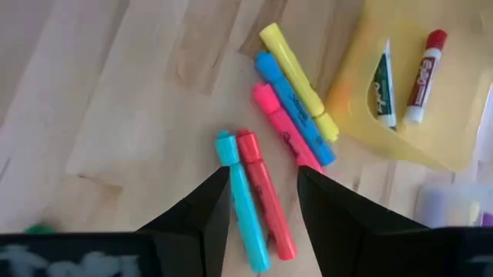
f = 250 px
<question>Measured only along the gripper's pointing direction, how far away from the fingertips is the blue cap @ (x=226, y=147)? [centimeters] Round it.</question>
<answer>Close to 10 centimeters.</answer>
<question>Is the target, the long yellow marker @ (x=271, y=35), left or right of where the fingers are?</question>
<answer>The long yellow marker @ (x=271, y=35)? right.</answer>
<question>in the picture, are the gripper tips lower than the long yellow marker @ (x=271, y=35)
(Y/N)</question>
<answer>Y.</answer>
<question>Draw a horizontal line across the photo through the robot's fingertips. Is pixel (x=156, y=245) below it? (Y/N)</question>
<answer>Y.</answer>
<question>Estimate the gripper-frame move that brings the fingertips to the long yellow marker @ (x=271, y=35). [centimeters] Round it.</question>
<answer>Shift 1 centimeter to the right, 6 centimeters up and 15 centimeters forward.</answer>
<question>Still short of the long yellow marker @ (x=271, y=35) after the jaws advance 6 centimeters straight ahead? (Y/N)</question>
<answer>Y</answer>
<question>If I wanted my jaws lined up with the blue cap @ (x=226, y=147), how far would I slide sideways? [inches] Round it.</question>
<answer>About 1 inch left.</answer>
